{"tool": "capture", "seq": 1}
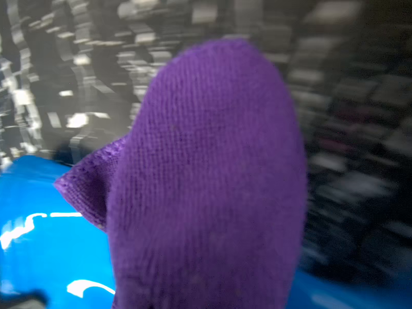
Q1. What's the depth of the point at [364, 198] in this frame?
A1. Roughly 9.7 centimeters.

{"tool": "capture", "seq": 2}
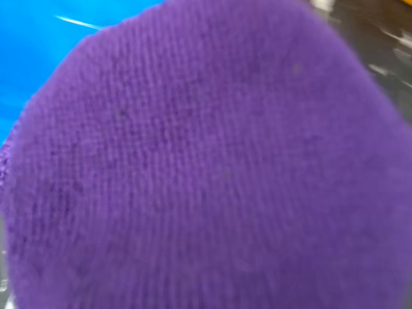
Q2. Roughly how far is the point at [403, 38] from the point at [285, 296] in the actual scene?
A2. Roughly 23.6 centimeters.

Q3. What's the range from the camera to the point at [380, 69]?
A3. Roughly 22.2 centimeters.

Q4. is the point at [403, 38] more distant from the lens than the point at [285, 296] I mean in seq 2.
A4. Yep.

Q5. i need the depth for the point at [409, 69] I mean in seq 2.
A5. Roughly 22.0 centimeters.

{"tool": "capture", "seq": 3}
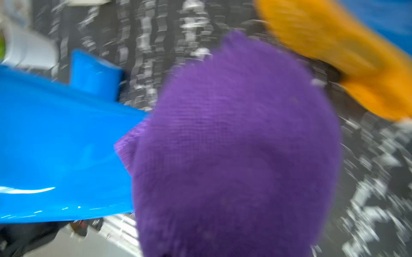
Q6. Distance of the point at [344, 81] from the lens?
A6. Roughly 20.8 centimeters.

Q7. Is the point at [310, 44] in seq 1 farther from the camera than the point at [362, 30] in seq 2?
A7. Nope.

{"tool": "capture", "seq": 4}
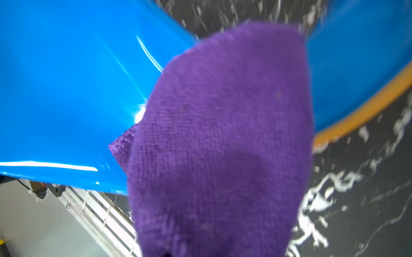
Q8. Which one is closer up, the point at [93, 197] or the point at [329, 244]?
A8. The point at [329, 244].

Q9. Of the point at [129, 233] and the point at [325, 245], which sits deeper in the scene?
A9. The point at [129, 233].

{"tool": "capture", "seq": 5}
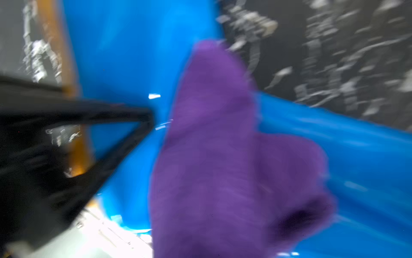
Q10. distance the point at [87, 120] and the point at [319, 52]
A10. Roughly 15.4 centimeters.

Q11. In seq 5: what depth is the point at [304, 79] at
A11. Roughly 10.9 centimeters.

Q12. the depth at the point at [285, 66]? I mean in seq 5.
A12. Roughly 11.1 centimeters.

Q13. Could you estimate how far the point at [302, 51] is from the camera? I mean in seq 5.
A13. Roughly 10.7 centimeters.

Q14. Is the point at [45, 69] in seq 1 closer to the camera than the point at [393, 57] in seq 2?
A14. Yep.

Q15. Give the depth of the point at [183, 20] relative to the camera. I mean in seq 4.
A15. Roughly 19.5 centimeters.

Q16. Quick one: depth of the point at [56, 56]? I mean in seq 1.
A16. Roughly 10.2 centimeters.

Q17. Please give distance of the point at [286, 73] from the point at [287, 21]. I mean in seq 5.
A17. Roughly 3.4 centimeters.

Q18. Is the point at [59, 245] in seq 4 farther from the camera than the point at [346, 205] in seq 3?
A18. Yep.

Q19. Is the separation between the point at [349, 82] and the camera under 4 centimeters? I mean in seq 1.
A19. Nope.

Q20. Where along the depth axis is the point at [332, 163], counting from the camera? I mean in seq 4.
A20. Roughly 15.0 centimeters.

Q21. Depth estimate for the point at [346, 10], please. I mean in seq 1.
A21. Roughly 7.8 centimeters.

